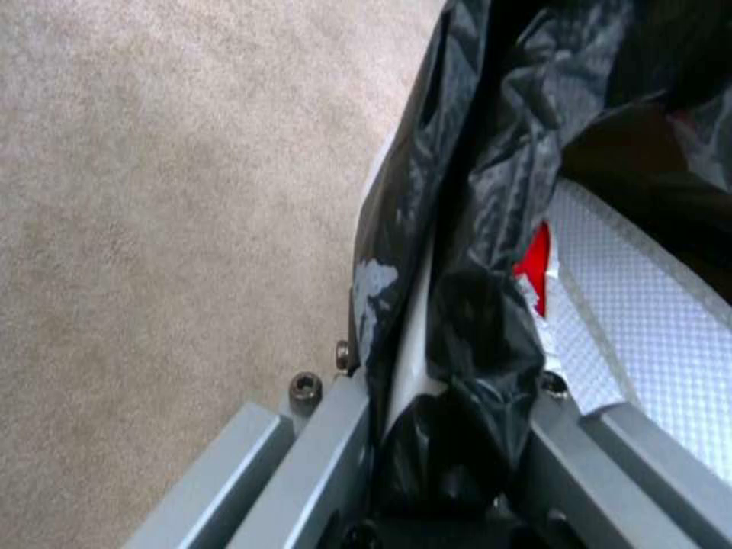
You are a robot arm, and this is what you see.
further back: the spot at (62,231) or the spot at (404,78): spot at (404,78)
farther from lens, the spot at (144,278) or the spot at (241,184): spot at (241,184)
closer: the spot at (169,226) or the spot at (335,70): spot at (169,226)
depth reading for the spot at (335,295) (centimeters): 54
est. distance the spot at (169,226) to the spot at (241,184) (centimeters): 11
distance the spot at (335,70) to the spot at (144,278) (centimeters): 49
